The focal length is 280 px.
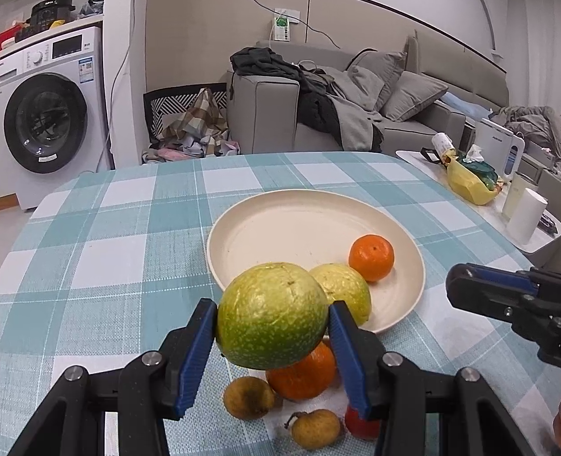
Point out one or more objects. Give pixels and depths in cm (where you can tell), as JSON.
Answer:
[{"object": "yellow bag", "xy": [471, 182], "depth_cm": 59.2}, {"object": "sofa", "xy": [409, 135], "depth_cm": 129.7}, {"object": "large green-yellow fruit", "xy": [272, 315], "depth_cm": 9.9}, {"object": "washing machine", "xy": [47, 119], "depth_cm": 95.5}, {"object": "white roll", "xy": [525, 218]}, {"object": "cream plate", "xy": [280, 227], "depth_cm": 29.1}]

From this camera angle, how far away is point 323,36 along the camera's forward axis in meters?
1.553

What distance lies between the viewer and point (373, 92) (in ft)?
4.290

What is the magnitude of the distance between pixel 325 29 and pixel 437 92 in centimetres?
86.3

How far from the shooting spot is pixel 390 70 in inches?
50.94

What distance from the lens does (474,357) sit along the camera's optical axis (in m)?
0.171

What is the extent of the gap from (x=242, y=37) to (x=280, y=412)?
6.051 feet

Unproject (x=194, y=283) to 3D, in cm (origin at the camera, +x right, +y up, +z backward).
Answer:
(-7.4, -4.7, -22.5)

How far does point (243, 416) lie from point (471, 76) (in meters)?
3.126

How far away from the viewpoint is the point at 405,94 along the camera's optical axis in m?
1.384

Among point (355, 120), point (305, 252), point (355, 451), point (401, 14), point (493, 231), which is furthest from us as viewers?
point (401, 14)

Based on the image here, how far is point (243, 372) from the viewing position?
16.3 cm

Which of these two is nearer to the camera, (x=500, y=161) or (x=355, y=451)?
(x=355, y=451)

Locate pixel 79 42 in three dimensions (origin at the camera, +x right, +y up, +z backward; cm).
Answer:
(-82.6, 78.4, -70.7)

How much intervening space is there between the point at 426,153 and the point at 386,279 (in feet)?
2.672

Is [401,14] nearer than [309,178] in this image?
No

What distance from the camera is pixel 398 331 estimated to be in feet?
0.647

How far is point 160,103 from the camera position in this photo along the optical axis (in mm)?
1439
